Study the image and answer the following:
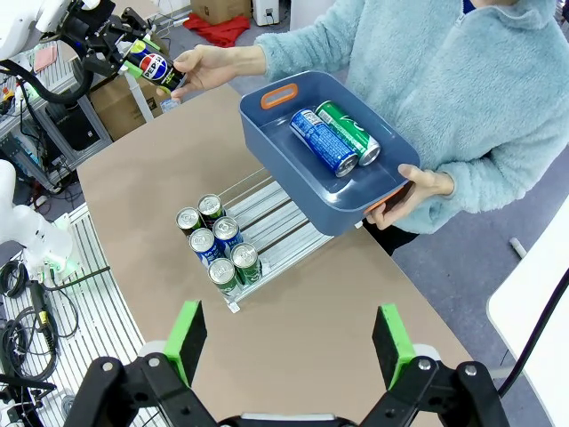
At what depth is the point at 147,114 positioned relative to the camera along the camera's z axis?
6.345 ft

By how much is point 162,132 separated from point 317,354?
791mm

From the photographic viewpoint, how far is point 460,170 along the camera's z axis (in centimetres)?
50.6

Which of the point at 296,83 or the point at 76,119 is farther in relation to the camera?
the point at 76,119

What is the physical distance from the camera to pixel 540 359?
0.603m

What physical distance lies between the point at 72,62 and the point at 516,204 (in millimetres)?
3016

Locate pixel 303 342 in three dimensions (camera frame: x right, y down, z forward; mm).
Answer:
(45, 265, 663)

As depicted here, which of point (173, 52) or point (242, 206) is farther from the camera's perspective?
point (173, 52)

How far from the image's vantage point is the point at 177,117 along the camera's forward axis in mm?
969

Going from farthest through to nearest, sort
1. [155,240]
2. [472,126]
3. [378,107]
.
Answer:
1. [155,240]
2. [378,107]
3. [472,126]

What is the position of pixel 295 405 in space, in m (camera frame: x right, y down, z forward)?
(0.027, 0.392, 0.602)

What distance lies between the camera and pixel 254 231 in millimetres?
777

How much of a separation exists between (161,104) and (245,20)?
131.7 cm

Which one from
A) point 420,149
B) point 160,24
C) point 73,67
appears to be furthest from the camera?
point 160,24

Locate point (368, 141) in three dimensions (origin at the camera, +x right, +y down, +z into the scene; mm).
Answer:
(146, -134, 522)

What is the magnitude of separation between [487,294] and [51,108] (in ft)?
10.283

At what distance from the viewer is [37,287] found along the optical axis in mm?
793

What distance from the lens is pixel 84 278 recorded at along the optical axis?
0.824 m

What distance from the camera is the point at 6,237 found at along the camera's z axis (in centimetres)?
63.7

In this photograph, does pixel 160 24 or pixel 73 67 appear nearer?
pixel 73 67

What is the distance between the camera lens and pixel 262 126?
1.946ft

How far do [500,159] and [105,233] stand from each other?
3.134 ft

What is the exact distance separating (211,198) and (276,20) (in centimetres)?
261.6
